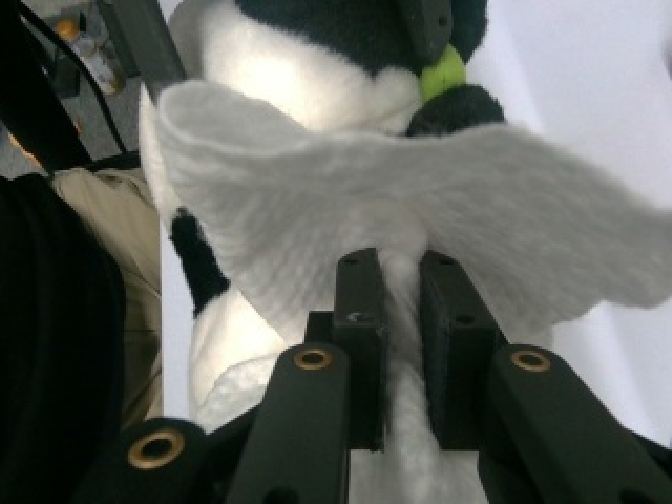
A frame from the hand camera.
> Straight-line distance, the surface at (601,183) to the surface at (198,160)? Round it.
0.08m.
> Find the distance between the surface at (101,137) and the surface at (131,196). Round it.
0.92m.
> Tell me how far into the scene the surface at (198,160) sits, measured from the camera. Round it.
0.10m.
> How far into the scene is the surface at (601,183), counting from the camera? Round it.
0.09m.
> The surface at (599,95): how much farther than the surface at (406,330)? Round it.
0.18m.
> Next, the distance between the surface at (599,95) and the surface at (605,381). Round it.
0.17m.
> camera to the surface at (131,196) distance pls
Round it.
0.40m.
